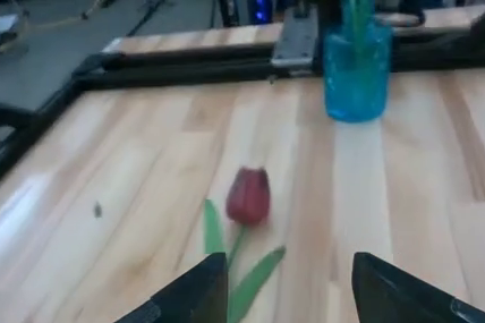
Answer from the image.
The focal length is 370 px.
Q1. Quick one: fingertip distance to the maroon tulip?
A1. about 0.170m

